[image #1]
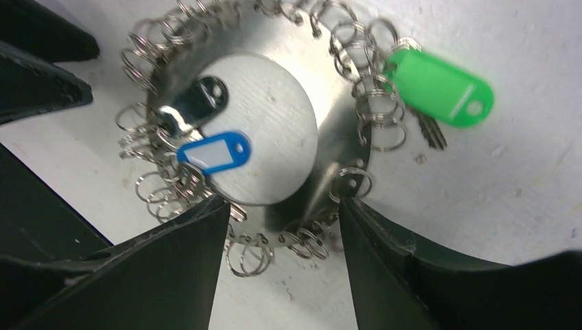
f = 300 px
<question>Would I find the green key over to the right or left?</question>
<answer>right</answer>
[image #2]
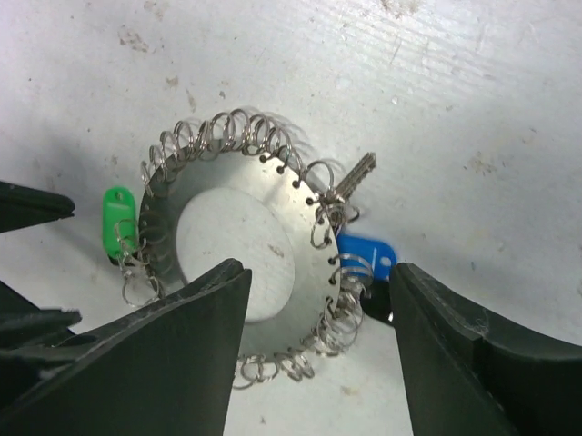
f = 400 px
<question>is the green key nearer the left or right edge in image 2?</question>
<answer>left</answer>
